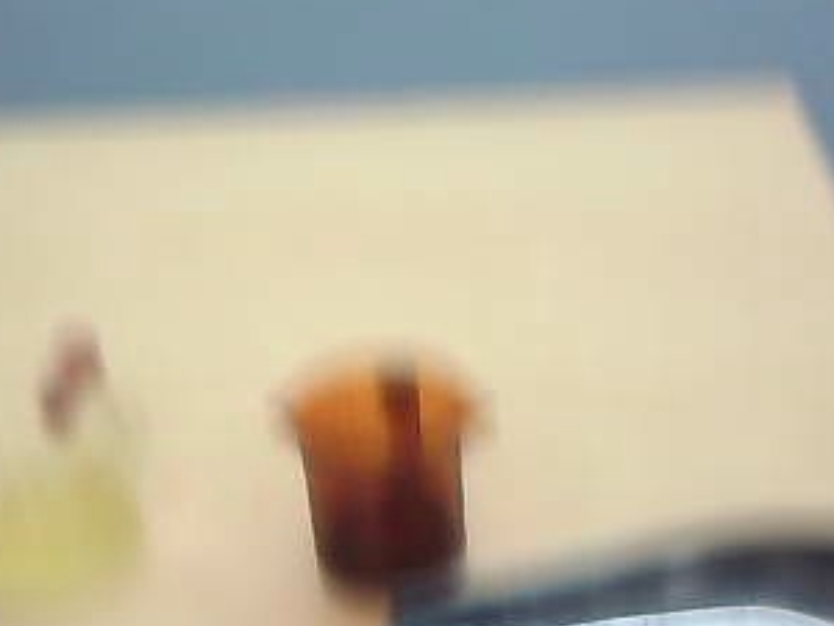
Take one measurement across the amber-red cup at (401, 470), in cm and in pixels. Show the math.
True size ≈ 5.4 cm
Edge pixels: (308, 490), (463, 457)
Size in the image = √((463 − 308)² + (490 − 457)²) = 158 px
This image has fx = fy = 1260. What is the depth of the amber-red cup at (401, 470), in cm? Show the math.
Distance from the camera = focal length × true size ÷ size in the image = 1260 × 5.4 ÷ 158 = 43.1 cm
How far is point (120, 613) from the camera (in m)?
0.442
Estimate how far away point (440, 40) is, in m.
1.692
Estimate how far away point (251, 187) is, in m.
0.805
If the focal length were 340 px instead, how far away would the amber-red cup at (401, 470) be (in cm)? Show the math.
Distance from the camera = focal length × true size ÷ size in the image = 340 × 5.4 ÷ 158 = 11.6 cm
